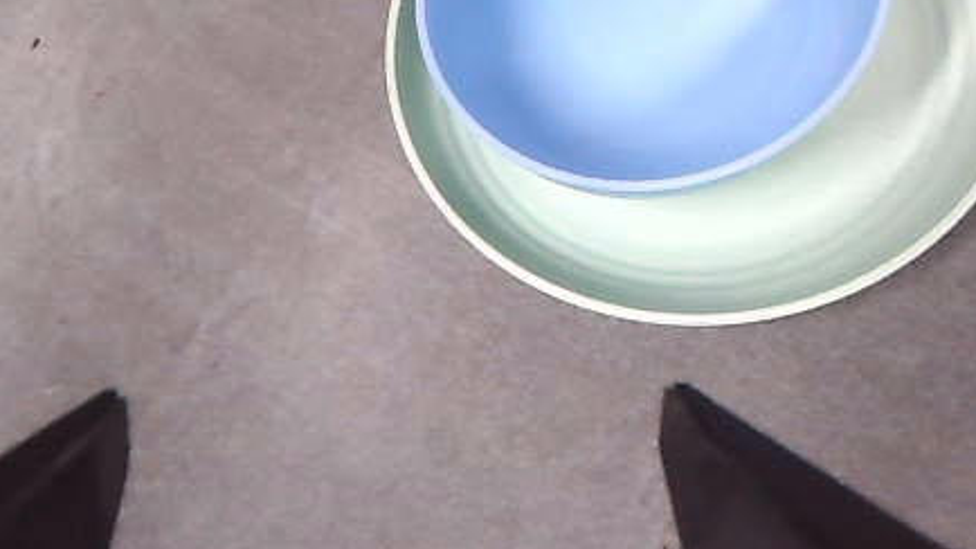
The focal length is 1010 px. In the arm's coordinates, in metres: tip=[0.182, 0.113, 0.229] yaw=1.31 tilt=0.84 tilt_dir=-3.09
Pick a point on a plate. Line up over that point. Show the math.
Plate: pixel (772, 241)
Where the gripper would land: (613, 546)
Gap right in the picture: about 0.057 m
Gap up in the picture: about 0.089 m
Picture right, in the arm's axes = (cos(yaw), sin(yaw)) = (cos(1.31), sin(1.31)) = (0.258, 0.966)
Picture up, in the arm's axes = (-sin(yaw), cos(yaw)) = (-0.966, 0.258)
Move = gap right * picture right + gap up * picture up = 0.057 * (0.258, 0.966) + 0.089 * (-0.966, 0.258) = (-0.071, 0.078) m
Goal = tip + move = (0.182, 0.113) + (-0.071, 0.078) = (0.111, 0.191) m
Distance to move = sqrt((-0.071)^2 + 0.078^2) = 0.105 m
Lined up before moving (within 0.02 m)? 0.105 >= 0.02, so no
